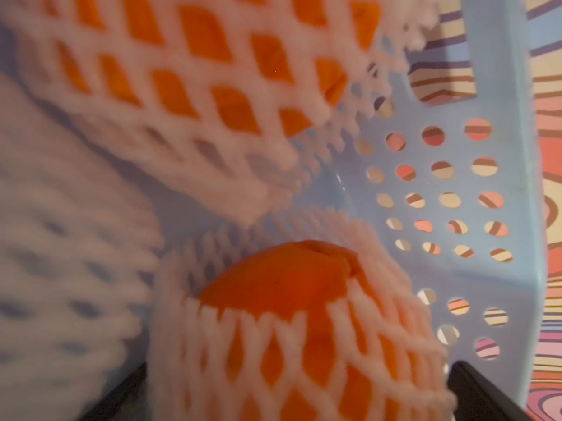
[request] Find the depth of the spot at (525, 127).
A) 92 millimeters B) 49 millimeters
[reply] A
[request] Find the depth of the spot at (148, 50).
A) 26 millimeters B) 44 millimeters
[reply] B
[request] Find the depth of the spot at (540, 234).
A) 112 millimeters B) 66 millimeters
[reply] A
[request] Find the depth of the spot at (522, 273).
A) 124 millimeters B) 476 millimeters C) 243 millimeters D) 930 millimeters
[reply] A
[request] Find the depth of the spot at (462, 353).
A) 69 millimeters B) 120 millimeters
[reply] B
